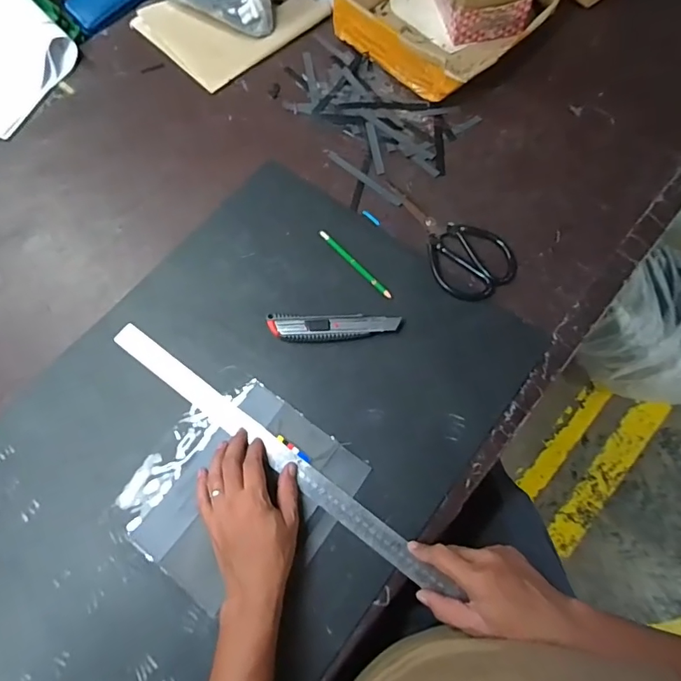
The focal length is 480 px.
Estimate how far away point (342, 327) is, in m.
0.593
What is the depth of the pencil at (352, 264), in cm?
64.0
